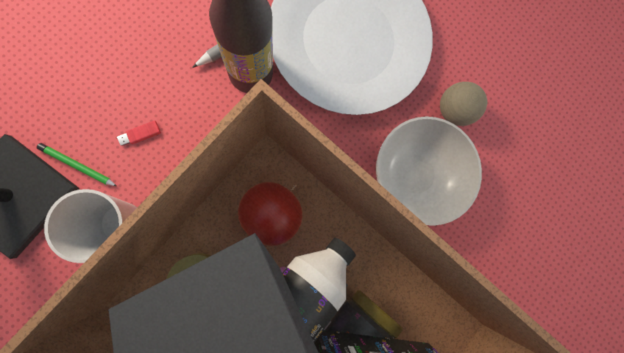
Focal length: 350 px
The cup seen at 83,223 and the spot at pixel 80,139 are 0.11 m apart.
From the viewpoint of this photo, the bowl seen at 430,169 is 0.48 m away.
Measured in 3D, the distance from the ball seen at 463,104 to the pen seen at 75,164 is 0.49 m.
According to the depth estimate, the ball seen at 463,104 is 0.44 m from the camera.
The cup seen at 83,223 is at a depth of 0.39 m.
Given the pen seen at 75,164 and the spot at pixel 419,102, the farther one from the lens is the spot at pixel 419,102.
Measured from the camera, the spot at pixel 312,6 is 0.48 m away.
